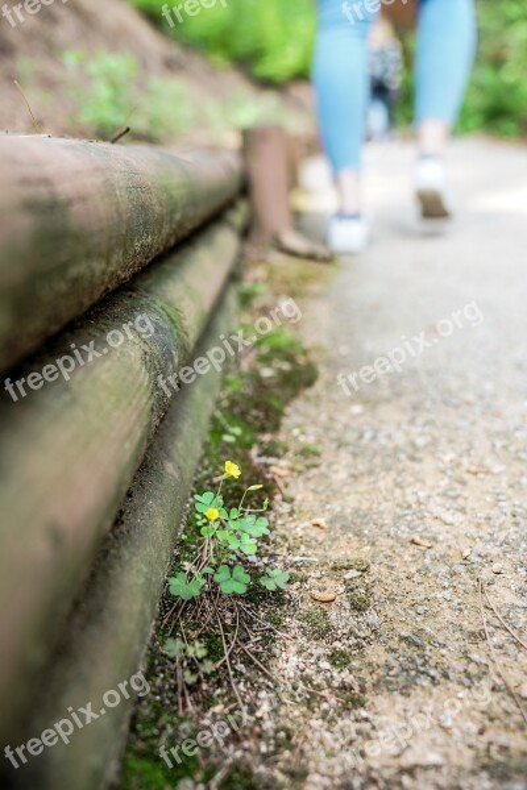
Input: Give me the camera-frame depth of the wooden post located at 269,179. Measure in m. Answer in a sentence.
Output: The distance between the lens and the wooden post located at 269,179 is 1.95 m.
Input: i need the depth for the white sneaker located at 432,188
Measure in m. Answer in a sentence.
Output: In this image, the depth of the white sneaker located at 432,188 is roughly 1.81 m.
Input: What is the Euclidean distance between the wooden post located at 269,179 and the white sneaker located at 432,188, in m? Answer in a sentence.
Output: The vector from the wooden post located at 269,179 to the white sneaker located at 432,188 has a length of 0.38 m.
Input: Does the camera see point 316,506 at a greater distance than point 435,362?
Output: no
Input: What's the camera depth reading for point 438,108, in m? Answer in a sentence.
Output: Point 438,108 lies at roughly 1.80 m from the camera.
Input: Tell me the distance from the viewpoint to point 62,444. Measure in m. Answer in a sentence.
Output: Along the camera's viewing axis, point 62,444 is 0.81 m out.
